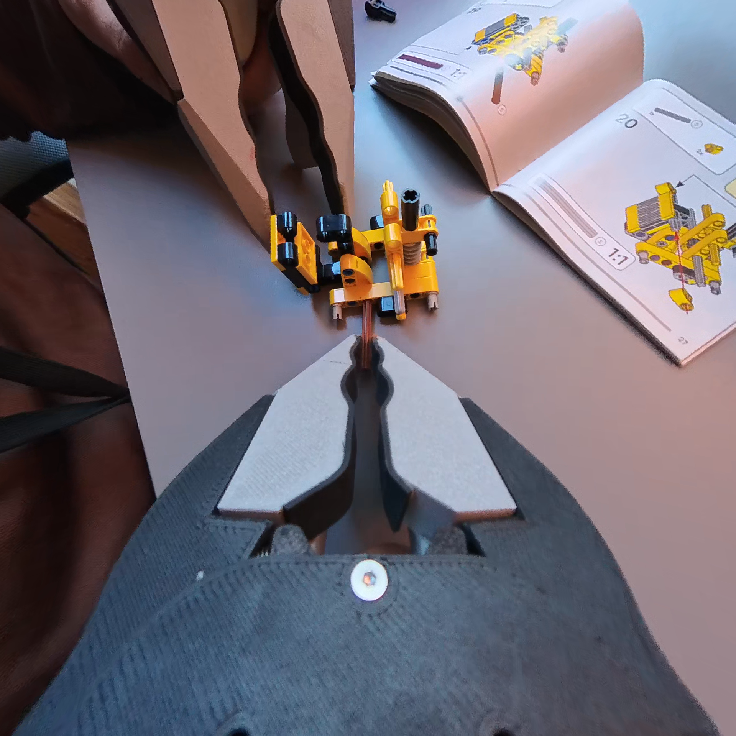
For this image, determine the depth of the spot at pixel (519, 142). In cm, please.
Measured from the camera, the spot at pixel (519, 142) is 16.0 centimeters away.
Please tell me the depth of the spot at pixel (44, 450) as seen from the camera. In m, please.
The range from the camera to the spot at pixel (44, 450) is 0.169 meters.
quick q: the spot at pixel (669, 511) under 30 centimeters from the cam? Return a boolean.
true
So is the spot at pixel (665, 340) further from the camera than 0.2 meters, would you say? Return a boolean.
false
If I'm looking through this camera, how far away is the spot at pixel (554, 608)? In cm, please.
From the lens, the spot at pixel (554, 608) is about 4.7 centimeters away.
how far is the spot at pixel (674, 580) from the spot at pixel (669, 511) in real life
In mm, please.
The spot at pixel (669, 511) and the spot at pixel (674, 580) sit about 24 millimeters from each other.
